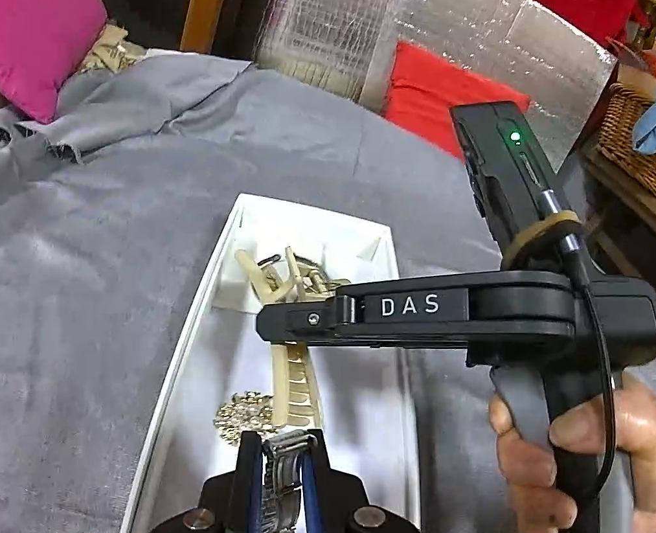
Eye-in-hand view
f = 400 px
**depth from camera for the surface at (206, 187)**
~41.6 cm.

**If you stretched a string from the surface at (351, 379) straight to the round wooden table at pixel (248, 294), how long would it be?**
Not in view.

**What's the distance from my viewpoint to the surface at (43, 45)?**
~37.6 cm.

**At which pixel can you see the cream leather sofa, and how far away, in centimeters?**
No cream leather sofa in view.

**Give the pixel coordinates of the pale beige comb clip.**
(296, 388)

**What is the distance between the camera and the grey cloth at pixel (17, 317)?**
~21.7 cm.

